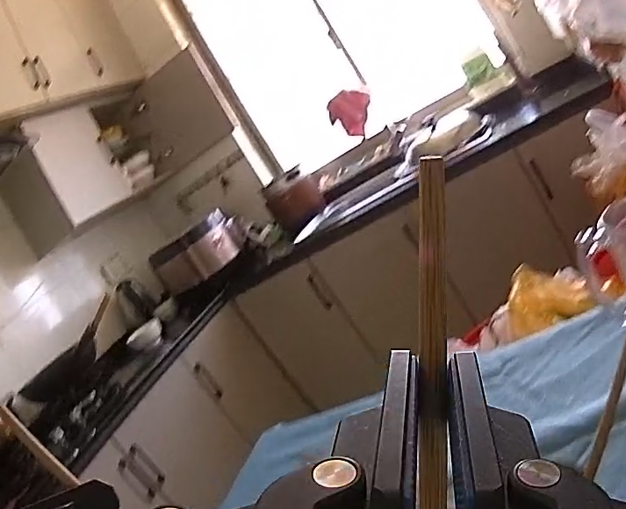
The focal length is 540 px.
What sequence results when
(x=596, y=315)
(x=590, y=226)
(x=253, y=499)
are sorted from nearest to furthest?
(x=596, y=315)
(x=253, y=499)
(x=590, y=226)

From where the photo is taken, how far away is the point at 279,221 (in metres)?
2.15

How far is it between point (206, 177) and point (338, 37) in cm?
84.4

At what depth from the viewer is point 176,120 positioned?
232.4cm

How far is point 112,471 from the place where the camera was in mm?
1216

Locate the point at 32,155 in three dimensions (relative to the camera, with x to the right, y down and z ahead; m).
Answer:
(-1.012, -0.327, 1.714)

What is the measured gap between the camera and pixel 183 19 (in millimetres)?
2247

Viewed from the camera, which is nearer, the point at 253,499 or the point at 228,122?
the point at 253,499

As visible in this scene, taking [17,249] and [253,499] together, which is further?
[17,249]

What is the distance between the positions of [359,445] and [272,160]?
7.607 ft

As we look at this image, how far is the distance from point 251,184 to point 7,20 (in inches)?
49.67

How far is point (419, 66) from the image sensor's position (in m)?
1.99

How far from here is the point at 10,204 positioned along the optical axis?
1.84m

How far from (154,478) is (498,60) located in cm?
180.3

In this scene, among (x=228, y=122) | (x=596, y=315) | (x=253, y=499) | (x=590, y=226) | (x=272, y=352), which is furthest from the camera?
(x=228, y=122)

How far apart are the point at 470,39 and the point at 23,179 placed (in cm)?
175.9

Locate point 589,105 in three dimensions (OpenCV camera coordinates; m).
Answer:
(0.738, -0.405, 1.281)

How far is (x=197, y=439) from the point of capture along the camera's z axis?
1502 mm

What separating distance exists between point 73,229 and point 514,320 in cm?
150.6

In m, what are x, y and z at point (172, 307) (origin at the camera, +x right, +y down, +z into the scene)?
(-0.540, 0.202, 2.007)

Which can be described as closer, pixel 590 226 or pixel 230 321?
pixel 590 226

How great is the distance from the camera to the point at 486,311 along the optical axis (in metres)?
1.62

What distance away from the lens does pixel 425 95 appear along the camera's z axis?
2.03 metres
